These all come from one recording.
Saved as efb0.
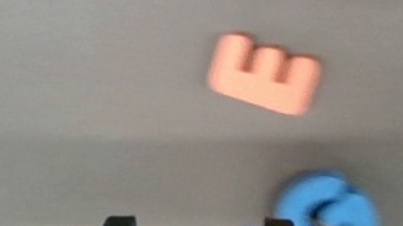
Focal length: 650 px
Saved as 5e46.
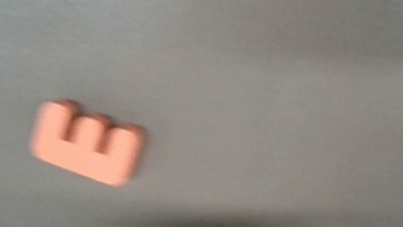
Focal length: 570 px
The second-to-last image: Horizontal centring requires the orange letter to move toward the left.
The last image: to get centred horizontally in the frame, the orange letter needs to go right.
